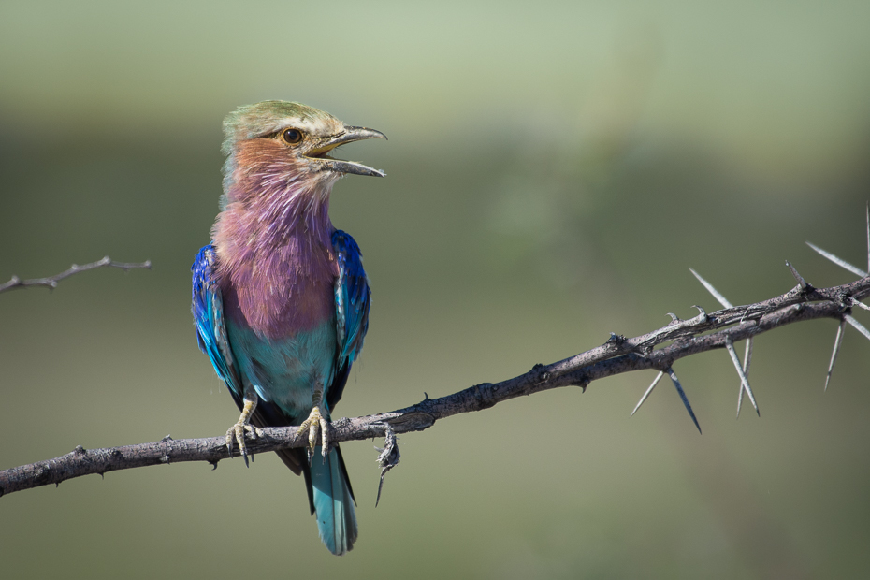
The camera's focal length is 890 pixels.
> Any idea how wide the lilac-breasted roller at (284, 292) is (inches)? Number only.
4
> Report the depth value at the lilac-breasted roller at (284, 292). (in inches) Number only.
22
